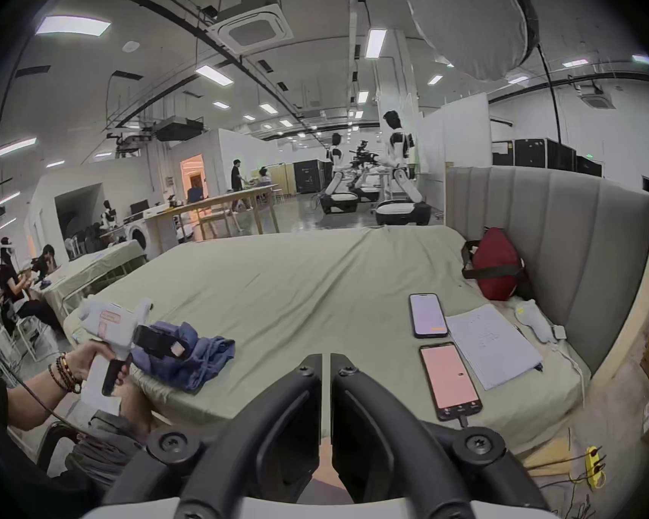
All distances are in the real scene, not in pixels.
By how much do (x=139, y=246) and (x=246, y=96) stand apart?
8104 mm

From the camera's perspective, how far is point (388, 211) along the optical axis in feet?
8.239

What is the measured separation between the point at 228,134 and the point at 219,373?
325.82 inches

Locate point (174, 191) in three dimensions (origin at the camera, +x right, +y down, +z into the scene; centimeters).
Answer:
(-561.6, -259.0, 654.7)

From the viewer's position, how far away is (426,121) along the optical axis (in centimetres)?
296.5

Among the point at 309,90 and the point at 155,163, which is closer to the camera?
the point at 155,163

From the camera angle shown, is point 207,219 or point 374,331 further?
point 207,219

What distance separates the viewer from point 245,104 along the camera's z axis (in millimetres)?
6875

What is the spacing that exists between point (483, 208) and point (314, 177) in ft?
26.373

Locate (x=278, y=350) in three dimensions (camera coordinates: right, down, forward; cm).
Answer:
(-9.6, 19.0, 42.0)

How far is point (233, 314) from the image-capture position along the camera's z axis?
0.550 m

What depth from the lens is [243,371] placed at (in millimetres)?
368

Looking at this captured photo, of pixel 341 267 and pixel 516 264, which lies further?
pixel 341 267

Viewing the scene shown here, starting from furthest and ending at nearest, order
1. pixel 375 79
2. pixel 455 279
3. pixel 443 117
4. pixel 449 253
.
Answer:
1. pixel 375 79
2. pixel 443 117
3. pixel 449 253
4. pixel 455 279

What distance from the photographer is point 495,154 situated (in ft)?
10.409

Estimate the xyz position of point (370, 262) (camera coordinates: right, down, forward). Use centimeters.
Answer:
(16.9, 1.1, 77.3)

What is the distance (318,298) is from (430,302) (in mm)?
304

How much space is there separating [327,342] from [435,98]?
9.936 m

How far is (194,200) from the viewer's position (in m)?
2.535

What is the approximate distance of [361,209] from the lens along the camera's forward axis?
4.260 m

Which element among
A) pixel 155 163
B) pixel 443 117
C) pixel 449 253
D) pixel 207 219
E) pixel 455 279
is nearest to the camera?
pixel 455 279

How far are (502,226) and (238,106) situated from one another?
383.48 inches

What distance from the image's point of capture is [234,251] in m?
1.116
